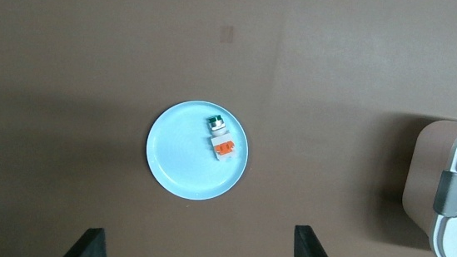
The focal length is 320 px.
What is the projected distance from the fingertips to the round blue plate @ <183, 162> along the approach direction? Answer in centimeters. 43.1
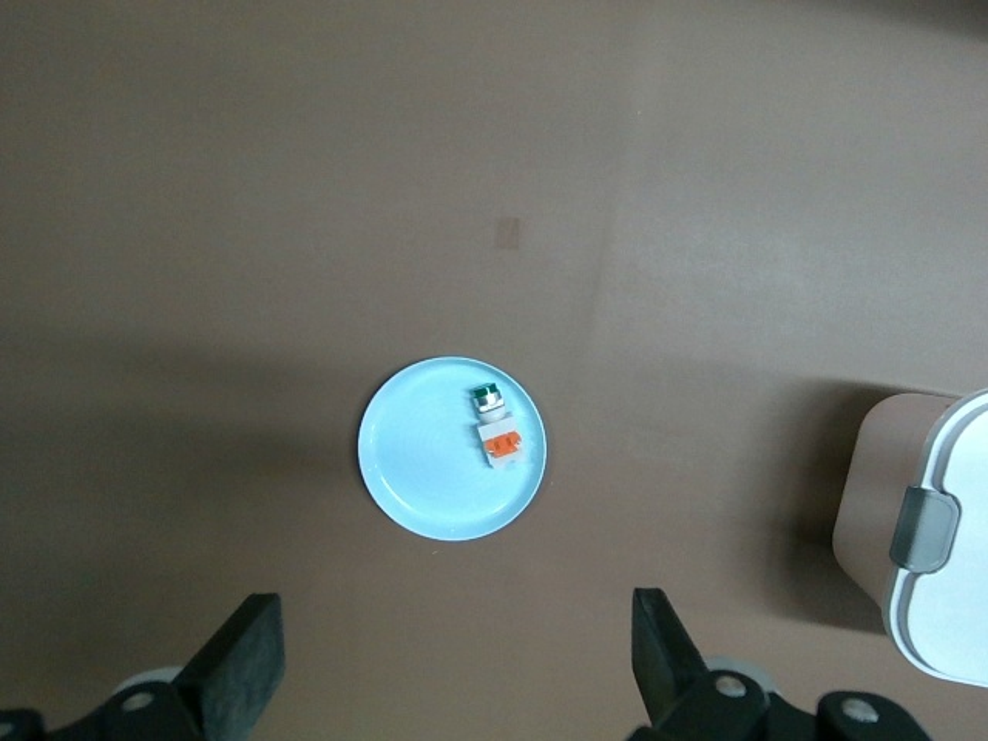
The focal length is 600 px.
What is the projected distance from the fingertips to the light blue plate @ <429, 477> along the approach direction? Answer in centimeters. 43.1
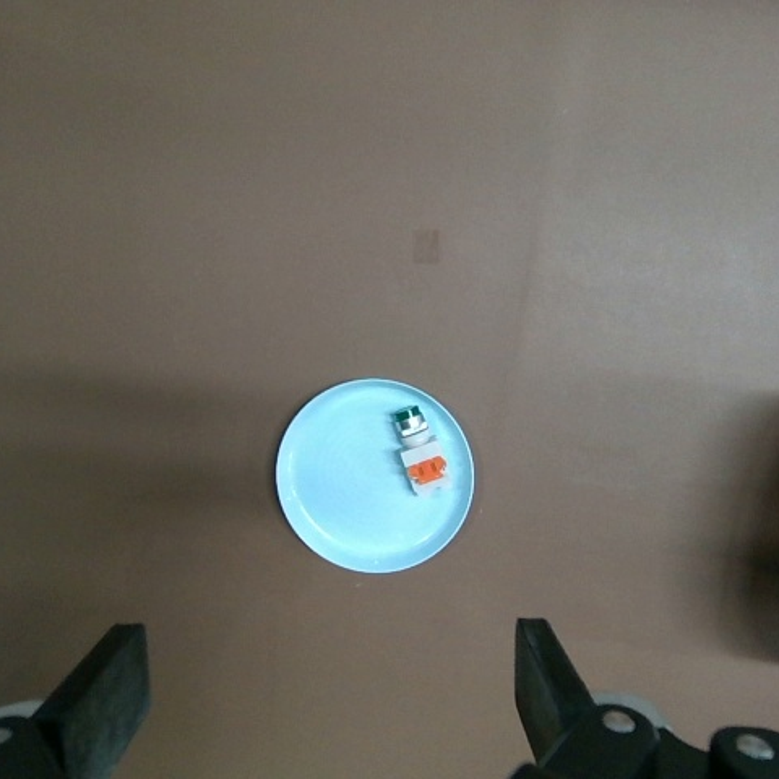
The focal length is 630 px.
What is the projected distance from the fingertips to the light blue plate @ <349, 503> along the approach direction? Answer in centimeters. 43.0
